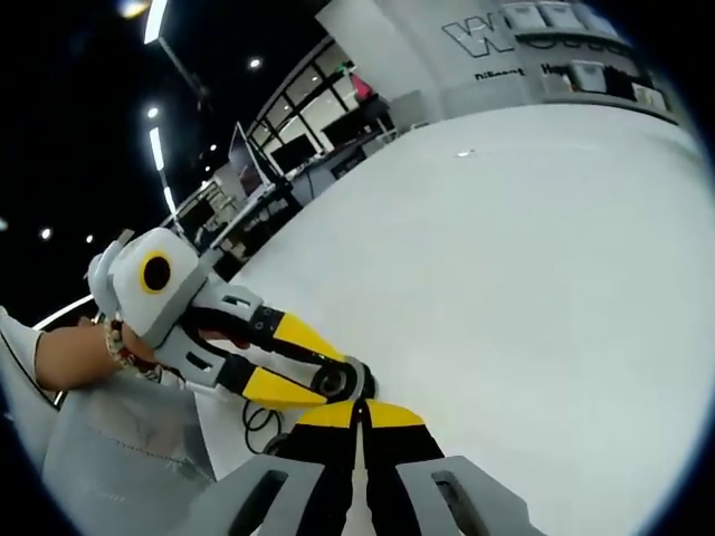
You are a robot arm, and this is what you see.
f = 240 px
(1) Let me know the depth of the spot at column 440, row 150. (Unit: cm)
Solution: roughly 45.3 centimetres
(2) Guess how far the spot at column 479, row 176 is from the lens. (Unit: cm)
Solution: roughly 27.1 centimetres
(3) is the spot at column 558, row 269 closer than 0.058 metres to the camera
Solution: no
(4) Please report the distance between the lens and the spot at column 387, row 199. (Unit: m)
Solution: roughly 0.368 metres
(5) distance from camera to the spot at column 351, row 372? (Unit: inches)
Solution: roughly 5.3 inches
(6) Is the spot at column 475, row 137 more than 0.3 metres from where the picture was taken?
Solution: yes
